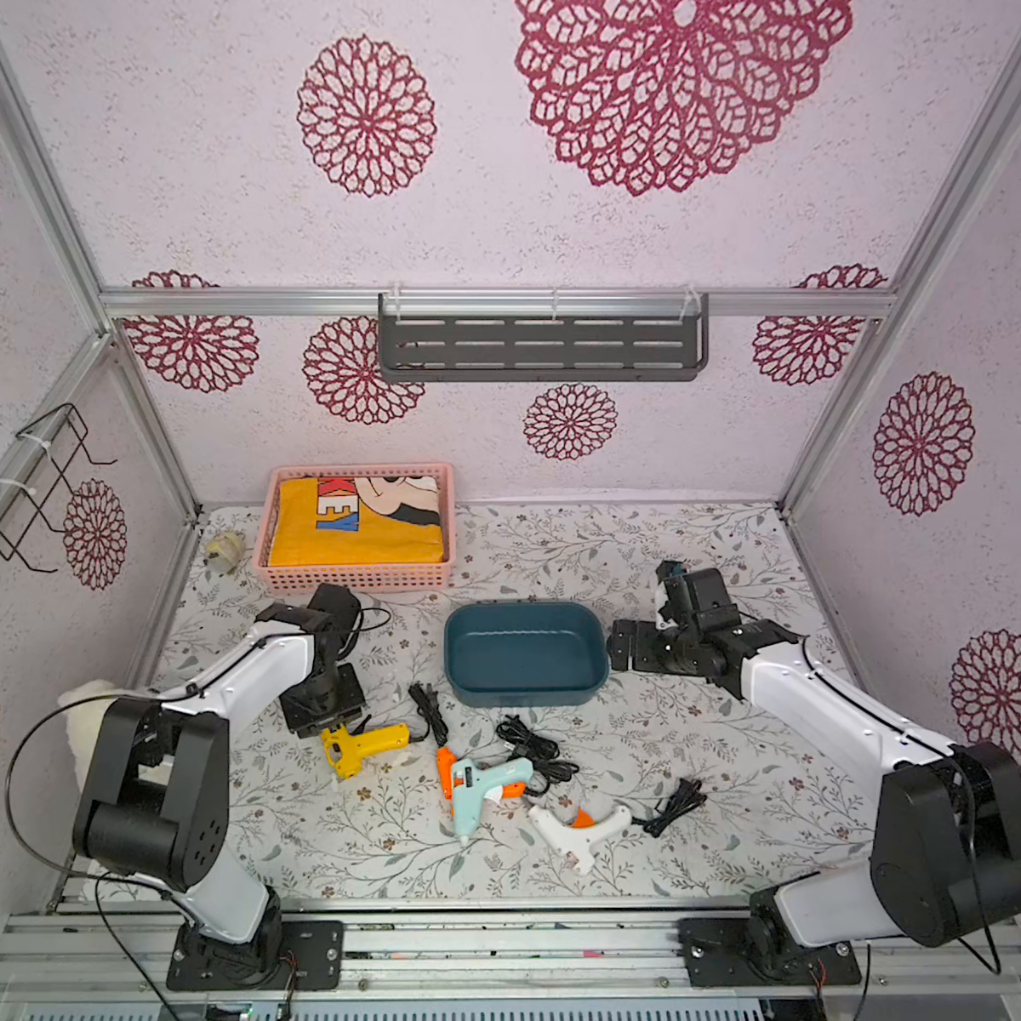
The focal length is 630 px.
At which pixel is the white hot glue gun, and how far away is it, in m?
(574, 842), 0.827 m
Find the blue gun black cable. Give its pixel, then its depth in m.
(544, 755), 0.891 m
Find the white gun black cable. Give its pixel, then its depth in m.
(687, 795), 0.868 m
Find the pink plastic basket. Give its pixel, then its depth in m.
(404, 577), 1.075 m
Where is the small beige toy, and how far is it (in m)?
(225, 550), 1.100 m
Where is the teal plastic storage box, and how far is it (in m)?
(494, 653), 1.031 m
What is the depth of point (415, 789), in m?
0.891
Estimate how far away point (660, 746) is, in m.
0.929
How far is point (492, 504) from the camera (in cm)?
125.1
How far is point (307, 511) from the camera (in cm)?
113.6
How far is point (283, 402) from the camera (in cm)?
110.9
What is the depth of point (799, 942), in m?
0.633
